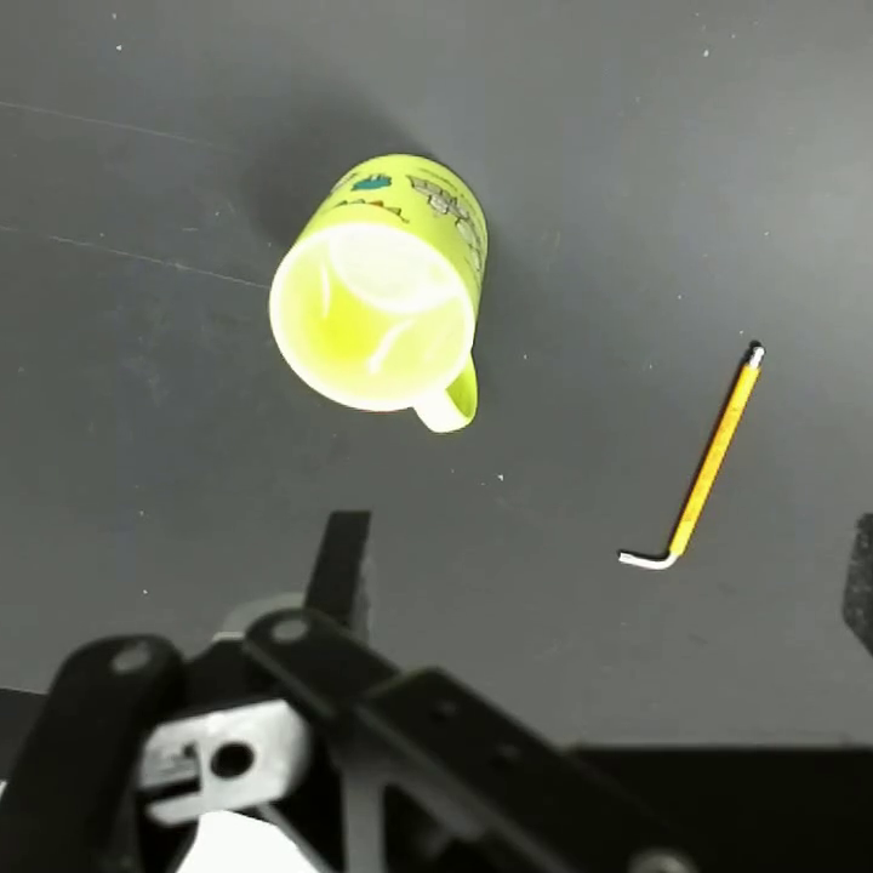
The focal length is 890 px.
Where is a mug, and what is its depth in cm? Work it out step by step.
Location: (378, 277)
Opposite edges: (369, 410), (385, 155)
Span in the image = sqrt((385 - 369)^2 + (410 - 155)^2) = 256 px
Real span: about 12.2 cm
Distance = focal length * real span / span in the image = 890 * 12.2 / 256 = 42.4 cm
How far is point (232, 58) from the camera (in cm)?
40.9
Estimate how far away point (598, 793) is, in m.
0.077
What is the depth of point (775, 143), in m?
0.406
